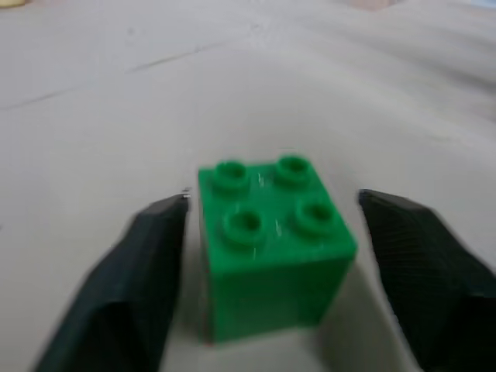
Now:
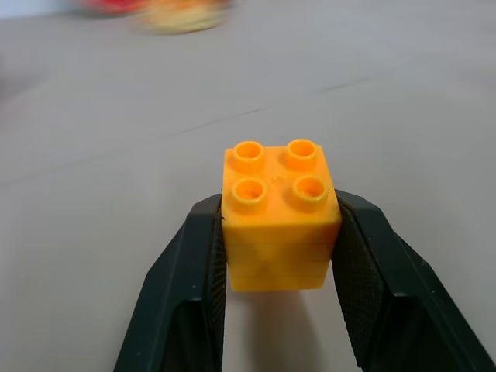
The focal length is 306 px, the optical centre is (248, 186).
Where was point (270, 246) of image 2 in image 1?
moved
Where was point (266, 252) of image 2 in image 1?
moved
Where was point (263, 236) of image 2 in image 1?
moved
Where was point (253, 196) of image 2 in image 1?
moved
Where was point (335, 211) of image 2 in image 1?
moved
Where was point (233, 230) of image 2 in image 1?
moved
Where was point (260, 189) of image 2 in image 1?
moved
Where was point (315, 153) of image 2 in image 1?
moved
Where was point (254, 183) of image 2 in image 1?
moved
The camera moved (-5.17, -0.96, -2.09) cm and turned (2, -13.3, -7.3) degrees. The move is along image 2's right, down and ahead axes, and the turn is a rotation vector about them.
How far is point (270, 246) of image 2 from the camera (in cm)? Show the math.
In image 1: it moved, so can't triangulate
Estimated depth ≈ 8.3 cm
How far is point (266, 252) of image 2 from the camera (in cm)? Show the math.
In image 1: it moved, so can't triangulate
Estimated depth ≈ 8.6 cm
